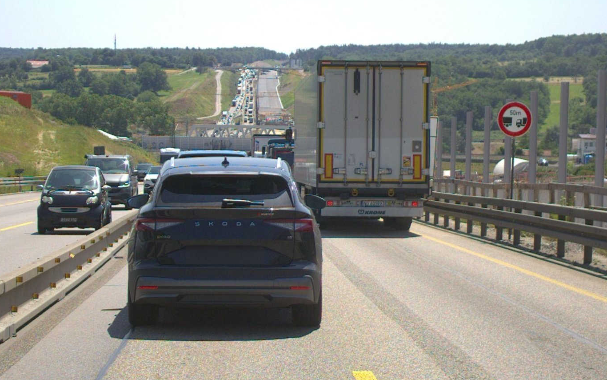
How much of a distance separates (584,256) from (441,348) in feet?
44.9

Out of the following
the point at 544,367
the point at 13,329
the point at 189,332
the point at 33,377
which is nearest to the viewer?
the point at 33,377

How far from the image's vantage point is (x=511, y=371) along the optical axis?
1162cm

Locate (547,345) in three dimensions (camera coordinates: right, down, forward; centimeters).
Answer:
(210, 133, 1318)

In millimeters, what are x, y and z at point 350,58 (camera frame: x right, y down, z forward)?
(1068, -2945, 34552)

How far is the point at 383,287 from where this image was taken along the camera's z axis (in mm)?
19548

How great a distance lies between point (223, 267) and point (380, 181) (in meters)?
21.5

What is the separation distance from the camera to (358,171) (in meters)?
34.6

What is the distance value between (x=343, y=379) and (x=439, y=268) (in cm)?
1238

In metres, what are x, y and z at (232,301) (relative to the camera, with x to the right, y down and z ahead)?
(-0.62, 0.96, 13.26)

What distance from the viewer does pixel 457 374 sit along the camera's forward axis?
11343mm

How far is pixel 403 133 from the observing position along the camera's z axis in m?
34.6

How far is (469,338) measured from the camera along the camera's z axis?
13853mm

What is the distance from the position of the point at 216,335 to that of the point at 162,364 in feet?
7.43

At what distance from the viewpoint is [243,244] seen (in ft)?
42.8

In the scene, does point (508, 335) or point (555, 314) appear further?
point (555, 314)

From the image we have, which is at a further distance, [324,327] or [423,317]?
[423,317]

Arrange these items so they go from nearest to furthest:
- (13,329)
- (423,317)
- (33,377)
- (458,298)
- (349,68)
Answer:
(33,377) < (13,329) < (423,317) < (458,298) < (349,68)

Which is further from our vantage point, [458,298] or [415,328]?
[458,298]

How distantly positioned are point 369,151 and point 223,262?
2151 cm

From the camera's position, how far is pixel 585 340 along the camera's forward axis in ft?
45.0

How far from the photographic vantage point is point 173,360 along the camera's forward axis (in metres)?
12.0

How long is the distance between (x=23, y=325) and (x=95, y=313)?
2.30m
